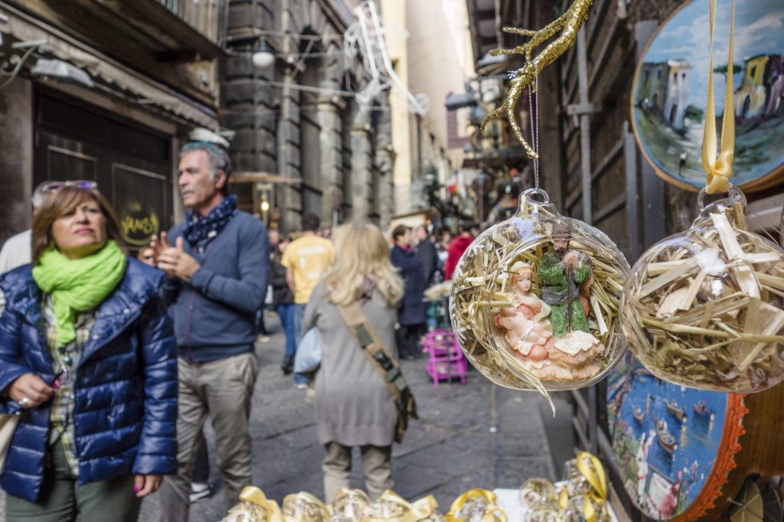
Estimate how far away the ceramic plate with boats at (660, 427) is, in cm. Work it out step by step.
Edges: (628, 353), (665, 521)
Real span ≈ 39.1 cm
Apparent span = sqrt((665 - 628)^2 + (521 - 353)^2) = 172 px
Focal length ≈ 590 px
Depth = focal length * real span / apparent span = 590 * 39.1 / 172 = 134.1 cm
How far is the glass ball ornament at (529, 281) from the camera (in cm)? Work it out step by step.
Edges: (540, 188), (540, 393)
Real span ≈ 27.8 cm
Apparent span = 393 - 188 = 205 px
Depth = focal length * real span / apparent span = 590 * 27.8 / 205 = 80.0 cm
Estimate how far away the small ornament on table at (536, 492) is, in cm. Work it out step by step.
Edges: (520, 493), (557, 493)
Real span ≈ 10.9 cm
Apparent span = 557 - 520 = 37 px
Depth = focal length * real span / apparent span = 590 * 10.9 / 37 = 173.8 cm
